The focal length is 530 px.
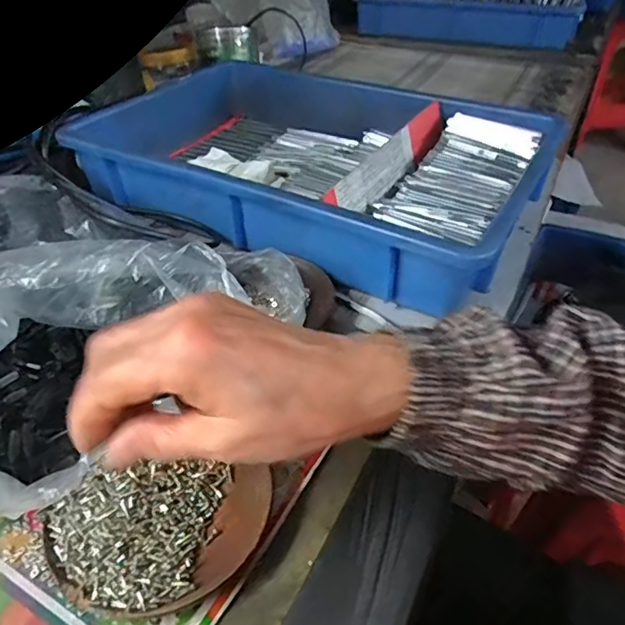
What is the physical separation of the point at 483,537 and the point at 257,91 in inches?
22.56

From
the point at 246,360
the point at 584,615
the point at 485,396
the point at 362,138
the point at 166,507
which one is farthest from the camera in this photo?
the point at 362,138

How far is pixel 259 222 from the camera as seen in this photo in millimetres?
452

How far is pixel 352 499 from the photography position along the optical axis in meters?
0.291

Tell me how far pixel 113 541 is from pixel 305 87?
1.861 ft

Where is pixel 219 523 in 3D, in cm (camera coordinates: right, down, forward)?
(-4.9, 11.1, 27.7)

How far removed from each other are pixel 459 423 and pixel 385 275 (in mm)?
203

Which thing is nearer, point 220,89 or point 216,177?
point 216,177

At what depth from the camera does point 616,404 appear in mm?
242

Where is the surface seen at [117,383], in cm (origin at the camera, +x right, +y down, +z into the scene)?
(-7.3, 2.6, 19.6)

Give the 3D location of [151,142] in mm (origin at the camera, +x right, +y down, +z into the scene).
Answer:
(-186, -196, 608)

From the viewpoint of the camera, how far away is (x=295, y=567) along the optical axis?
0.268 meters

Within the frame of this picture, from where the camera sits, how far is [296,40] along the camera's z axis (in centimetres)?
96.3

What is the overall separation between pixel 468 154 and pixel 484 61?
1.838ft

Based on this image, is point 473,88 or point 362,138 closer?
point 362,138

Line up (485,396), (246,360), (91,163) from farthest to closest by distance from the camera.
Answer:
(91,163) > (485,396) > (246,360)

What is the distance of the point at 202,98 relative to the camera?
26.13 inches

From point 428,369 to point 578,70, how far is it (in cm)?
90.2

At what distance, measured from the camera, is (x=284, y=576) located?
0.264 metres

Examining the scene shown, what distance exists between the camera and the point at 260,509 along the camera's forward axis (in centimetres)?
27.9

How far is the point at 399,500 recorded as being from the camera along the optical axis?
0.934 feet

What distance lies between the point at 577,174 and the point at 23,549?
2144mm
